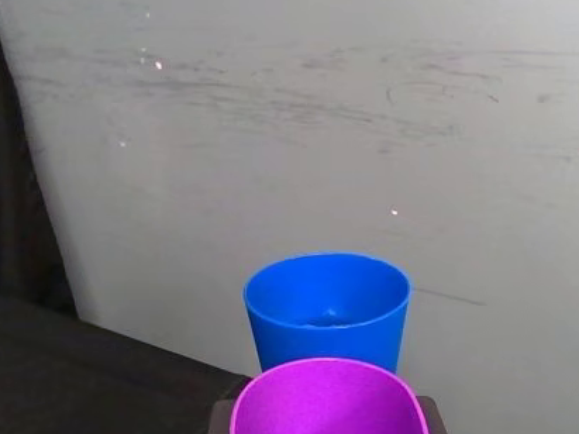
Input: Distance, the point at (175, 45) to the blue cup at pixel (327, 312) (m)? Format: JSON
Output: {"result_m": 0.534}
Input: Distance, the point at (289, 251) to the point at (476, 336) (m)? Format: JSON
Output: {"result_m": 0.247}
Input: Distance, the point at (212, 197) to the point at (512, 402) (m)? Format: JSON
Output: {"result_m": 0.447}
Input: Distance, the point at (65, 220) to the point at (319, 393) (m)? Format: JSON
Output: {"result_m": 0.859}
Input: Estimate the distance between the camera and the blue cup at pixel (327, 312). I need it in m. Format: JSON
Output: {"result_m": 0.235}
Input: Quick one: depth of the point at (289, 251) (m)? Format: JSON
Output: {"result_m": 0.712}
